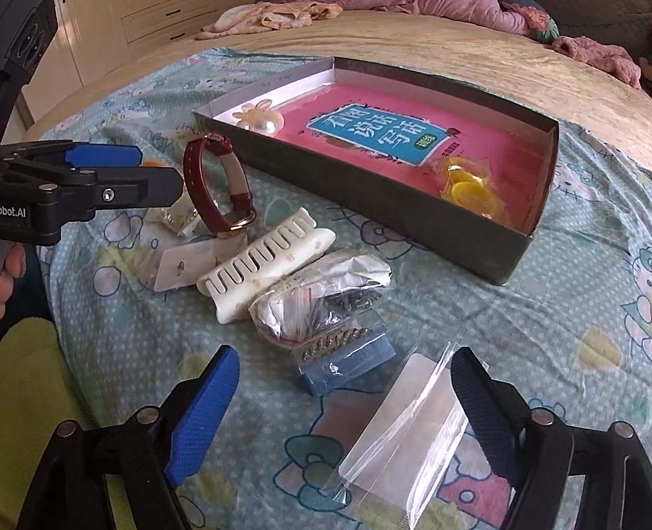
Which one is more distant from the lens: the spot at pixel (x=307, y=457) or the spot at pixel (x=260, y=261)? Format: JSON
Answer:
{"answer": "spot at pixel (x=260, y=261)"}
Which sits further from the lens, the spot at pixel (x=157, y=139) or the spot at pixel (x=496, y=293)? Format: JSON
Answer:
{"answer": "spot at pixel (x=157, y=139)"}
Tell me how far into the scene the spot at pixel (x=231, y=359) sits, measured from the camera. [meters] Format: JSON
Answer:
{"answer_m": 0.105}
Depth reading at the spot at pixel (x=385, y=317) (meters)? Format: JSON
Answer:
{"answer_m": 0.168}
